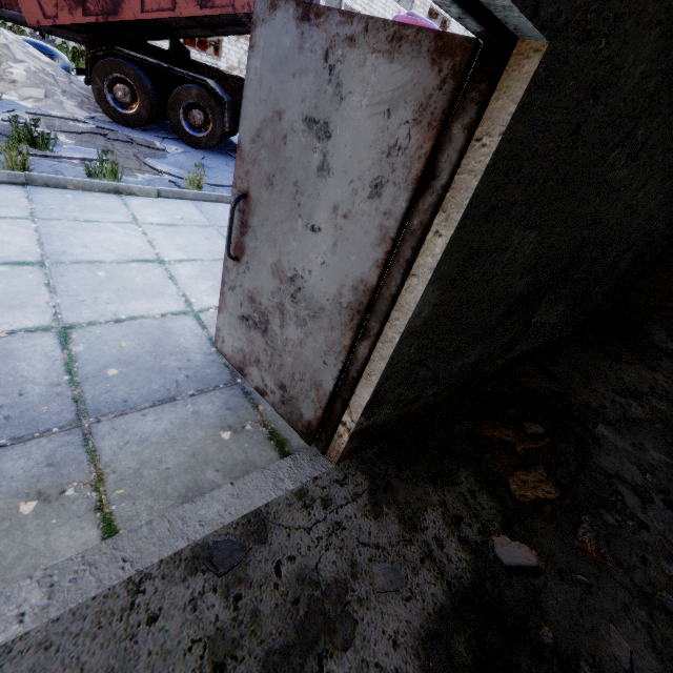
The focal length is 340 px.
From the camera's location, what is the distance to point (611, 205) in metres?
2.33

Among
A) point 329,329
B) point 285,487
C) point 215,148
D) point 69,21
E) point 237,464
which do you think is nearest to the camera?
point 329,329

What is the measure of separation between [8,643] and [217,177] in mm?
7340

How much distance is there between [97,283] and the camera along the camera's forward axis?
10.3 ft

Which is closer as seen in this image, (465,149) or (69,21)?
(465,149)

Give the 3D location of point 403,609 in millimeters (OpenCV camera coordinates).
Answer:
(332, 1358, 1675)

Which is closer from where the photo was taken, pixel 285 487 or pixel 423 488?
pixel 285 487

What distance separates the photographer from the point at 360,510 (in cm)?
202

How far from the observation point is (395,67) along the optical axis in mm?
1260

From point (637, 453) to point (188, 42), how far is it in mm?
40723

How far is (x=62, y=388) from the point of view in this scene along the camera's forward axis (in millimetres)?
2186

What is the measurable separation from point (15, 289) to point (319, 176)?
2.82 metres

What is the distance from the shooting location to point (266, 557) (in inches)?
66.0

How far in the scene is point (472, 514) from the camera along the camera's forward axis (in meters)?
2.23

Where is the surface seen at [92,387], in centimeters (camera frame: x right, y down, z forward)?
(-164, 34, 225)

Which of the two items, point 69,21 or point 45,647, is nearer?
point 45,647

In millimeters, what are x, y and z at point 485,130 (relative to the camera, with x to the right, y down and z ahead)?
(517, -714, 1169)

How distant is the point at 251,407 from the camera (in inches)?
99.1

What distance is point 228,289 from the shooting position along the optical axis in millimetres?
2396

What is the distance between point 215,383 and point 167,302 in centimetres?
114

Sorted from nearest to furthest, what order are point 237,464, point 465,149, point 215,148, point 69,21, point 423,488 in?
point 465,149, point 237,464, point 423,488, point 69,21, point 215,148

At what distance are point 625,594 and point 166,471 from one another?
2.91 meters

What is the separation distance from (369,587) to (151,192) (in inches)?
221
